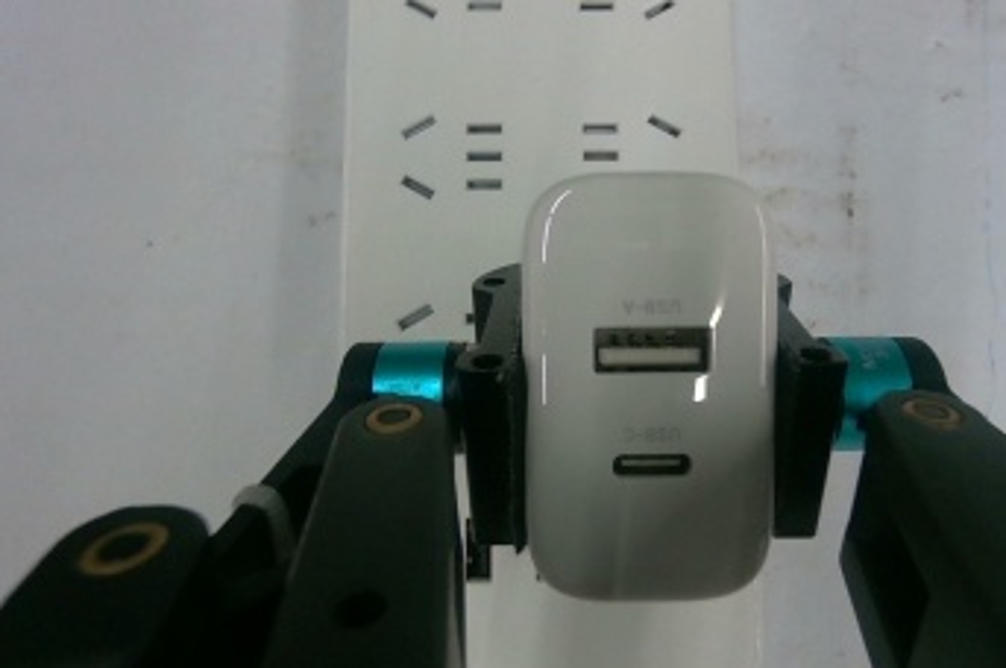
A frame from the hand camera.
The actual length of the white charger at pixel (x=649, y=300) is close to 2.4 in.
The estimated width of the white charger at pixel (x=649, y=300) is 1.3 in.
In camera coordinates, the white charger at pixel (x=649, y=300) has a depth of 3.5 in.
